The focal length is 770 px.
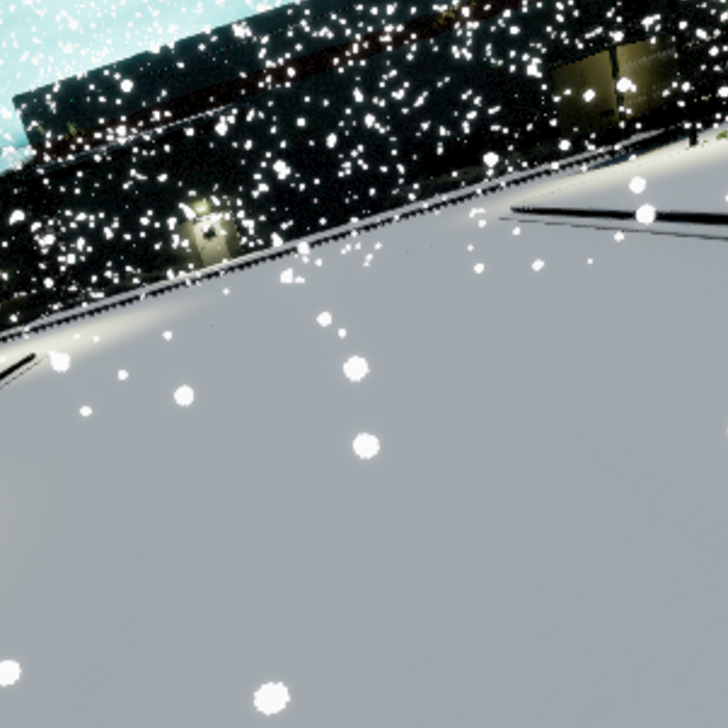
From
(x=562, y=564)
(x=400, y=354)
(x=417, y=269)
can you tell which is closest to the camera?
(x=562, y=564)

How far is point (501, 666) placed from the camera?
380 centimetres

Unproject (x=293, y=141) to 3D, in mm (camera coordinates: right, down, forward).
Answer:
(-3858, -11475, 41596)

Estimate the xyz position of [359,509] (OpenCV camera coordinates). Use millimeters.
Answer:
(-55, 1161, 6087)

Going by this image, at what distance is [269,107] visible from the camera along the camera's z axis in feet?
135

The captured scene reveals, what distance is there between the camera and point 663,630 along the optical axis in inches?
149

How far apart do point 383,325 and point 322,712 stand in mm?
9878

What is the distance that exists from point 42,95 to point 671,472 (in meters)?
41.4

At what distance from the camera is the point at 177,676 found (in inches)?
172

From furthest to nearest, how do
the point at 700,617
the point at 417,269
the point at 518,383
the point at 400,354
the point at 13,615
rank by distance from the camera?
the point at 417,269
the point at 400,354
the point at 518,383
the point at 13,615
the point at 700,617

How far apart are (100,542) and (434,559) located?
11.3ft

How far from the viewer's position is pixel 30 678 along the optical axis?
4707 millimetres

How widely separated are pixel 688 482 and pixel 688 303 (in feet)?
15.7

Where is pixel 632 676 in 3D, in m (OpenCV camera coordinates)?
(1.20, 1.42, 3.53)

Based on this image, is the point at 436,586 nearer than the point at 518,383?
Yes

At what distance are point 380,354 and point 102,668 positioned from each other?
7.20m

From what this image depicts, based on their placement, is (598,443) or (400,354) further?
(400,354)

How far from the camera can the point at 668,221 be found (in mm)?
14890

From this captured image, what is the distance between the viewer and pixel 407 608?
14.8ft

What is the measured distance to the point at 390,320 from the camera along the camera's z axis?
44.5 ft

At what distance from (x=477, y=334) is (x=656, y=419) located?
457 cm

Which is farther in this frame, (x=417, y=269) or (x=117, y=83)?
(x=117, y=83)

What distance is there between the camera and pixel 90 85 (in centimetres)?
3650
